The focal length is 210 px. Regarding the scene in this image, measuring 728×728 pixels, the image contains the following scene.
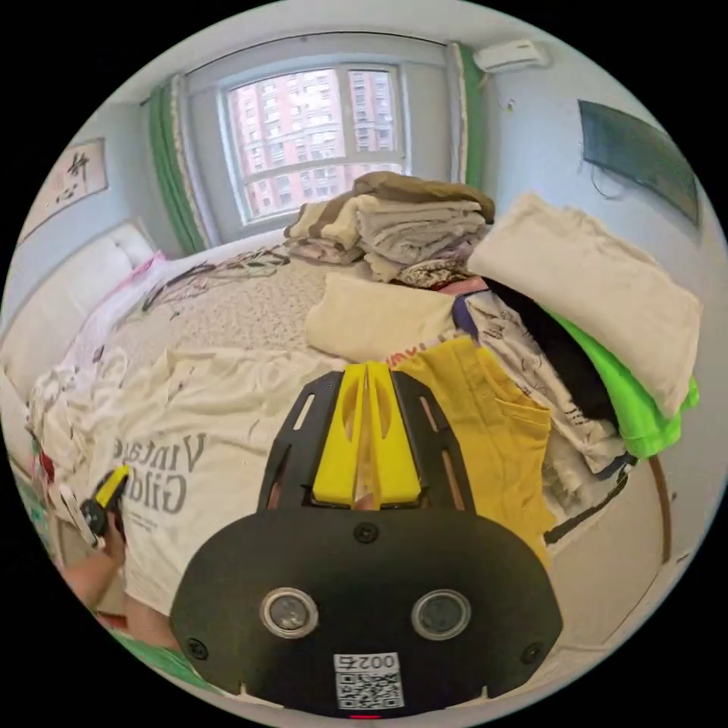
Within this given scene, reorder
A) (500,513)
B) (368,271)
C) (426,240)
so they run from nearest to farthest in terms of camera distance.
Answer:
(500,513) → (426,240) → (368,271)

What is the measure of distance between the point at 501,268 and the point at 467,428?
0.692 feet

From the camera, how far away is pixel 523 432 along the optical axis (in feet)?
0.668

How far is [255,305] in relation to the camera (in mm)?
591

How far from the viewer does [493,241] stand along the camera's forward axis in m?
0.246

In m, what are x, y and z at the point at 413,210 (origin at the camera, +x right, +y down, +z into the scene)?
(0.122, -0.416, 0.461)

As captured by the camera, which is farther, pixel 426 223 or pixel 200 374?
pixel 426 223

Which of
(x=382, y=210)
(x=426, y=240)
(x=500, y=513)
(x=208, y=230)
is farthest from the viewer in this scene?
(x=208, y=230)

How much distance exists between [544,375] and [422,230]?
49.7 cm

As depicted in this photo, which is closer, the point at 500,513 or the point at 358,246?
the point at 500,513

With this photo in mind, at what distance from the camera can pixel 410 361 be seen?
26.2cm

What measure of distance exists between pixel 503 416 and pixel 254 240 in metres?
1.610

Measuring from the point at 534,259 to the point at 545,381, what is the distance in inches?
5.92

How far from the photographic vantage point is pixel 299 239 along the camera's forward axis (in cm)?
73.0

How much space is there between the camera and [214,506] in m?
0.229

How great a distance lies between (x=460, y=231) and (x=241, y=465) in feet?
2.508

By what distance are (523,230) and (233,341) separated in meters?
0.634

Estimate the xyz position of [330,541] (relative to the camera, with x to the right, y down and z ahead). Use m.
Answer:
(-0.009, 0.043, 0.042)

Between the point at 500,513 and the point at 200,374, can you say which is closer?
the point at 500,513

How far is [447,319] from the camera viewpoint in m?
0.393

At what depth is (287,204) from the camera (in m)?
1.808

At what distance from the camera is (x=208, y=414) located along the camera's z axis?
0.341 metres

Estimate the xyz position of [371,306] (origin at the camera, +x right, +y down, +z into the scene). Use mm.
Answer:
(8, -120, 405)
